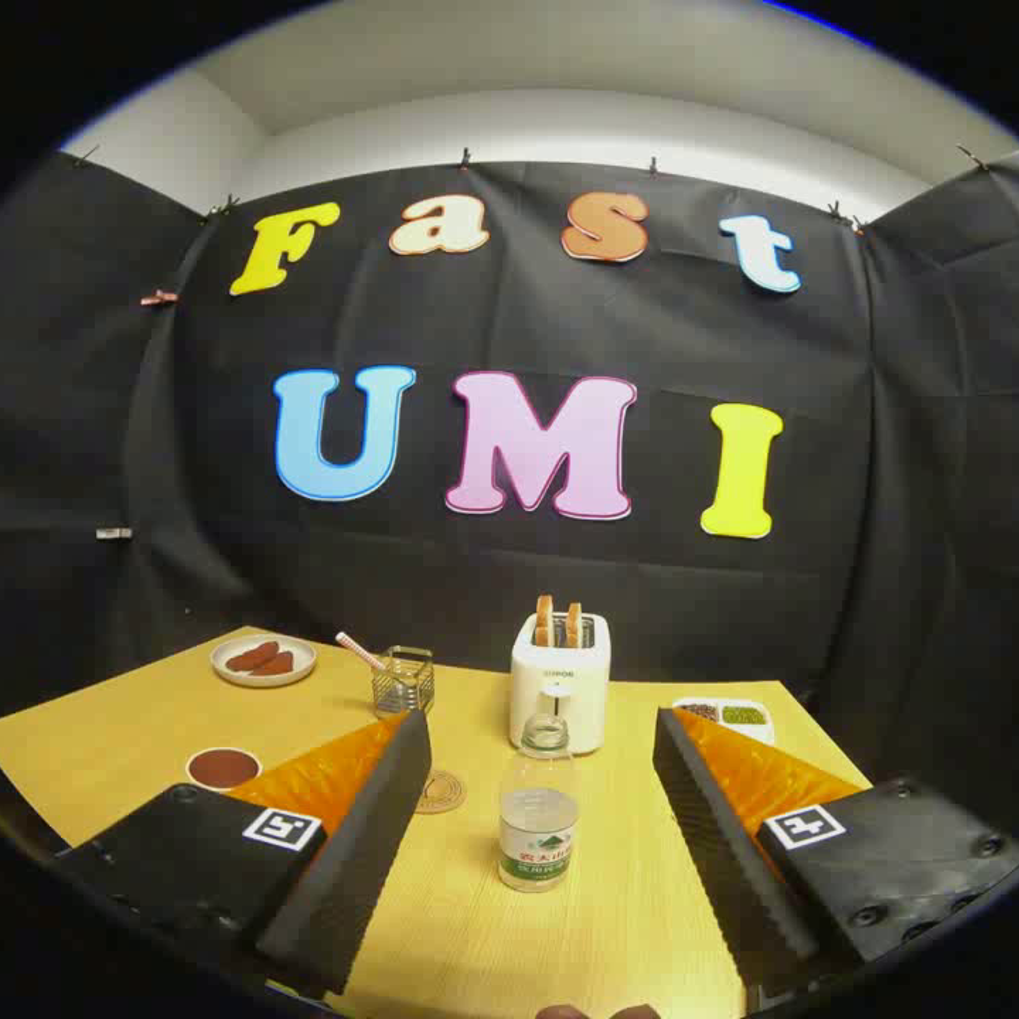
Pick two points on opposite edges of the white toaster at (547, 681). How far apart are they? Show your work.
Real size ≈ 11.4 cm
Edge pixels: (511, 680), (607, 684)
Apparent size = √((607 − 511)² + (684 − 680)²) = 96 px
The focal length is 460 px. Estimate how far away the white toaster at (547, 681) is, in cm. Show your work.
Depth = focal length × real size ÷ apparent size = 460 × 11.4 ÷ 96 = 54.6 cm
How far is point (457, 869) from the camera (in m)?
0.299
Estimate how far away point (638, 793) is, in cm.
44.5
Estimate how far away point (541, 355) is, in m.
0.850
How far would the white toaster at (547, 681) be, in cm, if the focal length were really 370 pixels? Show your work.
Depth = focal length × real size ÷ apparent size = 370 × 11.4 ÷ 96 = 43.9 cm
